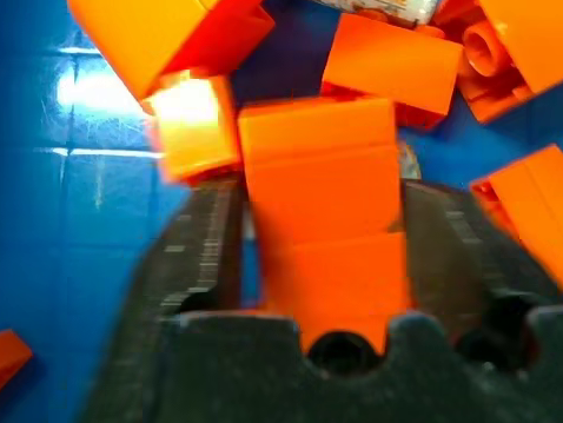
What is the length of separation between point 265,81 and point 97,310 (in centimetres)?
7.3

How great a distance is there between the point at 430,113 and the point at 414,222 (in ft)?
0.084

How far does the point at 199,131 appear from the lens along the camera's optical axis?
0.093 metres

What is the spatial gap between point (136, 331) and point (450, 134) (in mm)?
90

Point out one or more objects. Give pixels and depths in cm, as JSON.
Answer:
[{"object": "blue bin", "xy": [24, 136], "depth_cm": 12.1}]

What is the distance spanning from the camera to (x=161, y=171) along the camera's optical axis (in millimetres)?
121

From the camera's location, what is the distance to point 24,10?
0.123 metres

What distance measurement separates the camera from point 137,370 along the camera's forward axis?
0.065 m

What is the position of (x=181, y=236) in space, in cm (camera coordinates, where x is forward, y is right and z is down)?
(8.5, -1.8, 0.4)

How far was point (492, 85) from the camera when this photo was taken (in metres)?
0.109

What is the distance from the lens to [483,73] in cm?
10.6

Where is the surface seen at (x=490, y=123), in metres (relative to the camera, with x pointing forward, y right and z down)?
(0.119, 0.055, -0.023)

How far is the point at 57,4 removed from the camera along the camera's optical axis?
0.123 m

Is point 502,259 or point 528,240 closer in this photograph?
point 502,259

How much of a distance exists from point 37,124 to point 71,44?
24 mm

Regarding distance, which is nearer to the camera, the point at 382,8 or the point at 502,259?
the point at 502,259

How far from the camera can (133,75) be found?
96 mm
